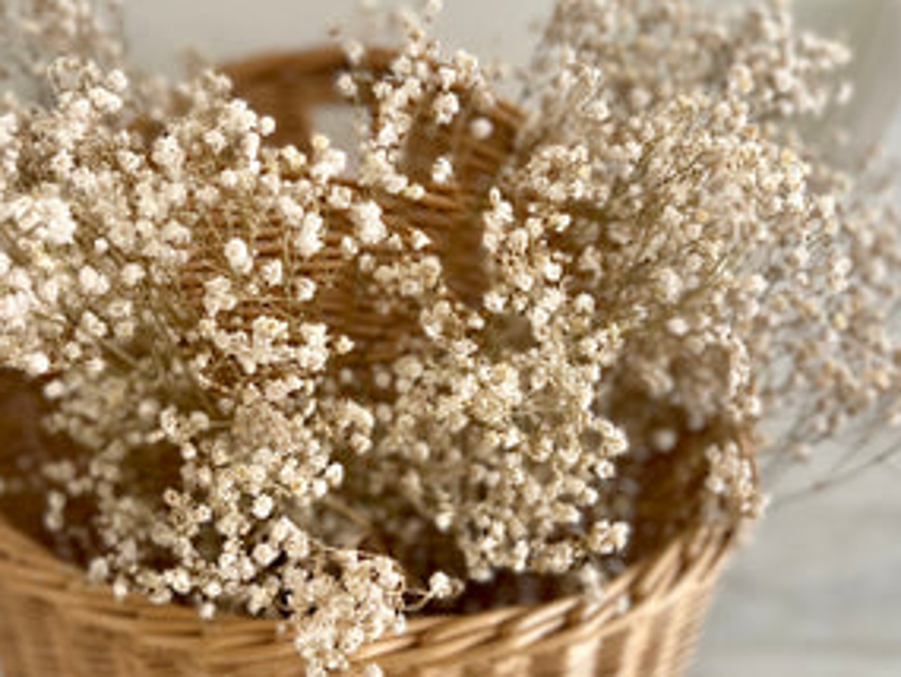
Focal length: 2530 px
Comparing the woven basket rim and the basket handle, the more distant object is the basket handle.
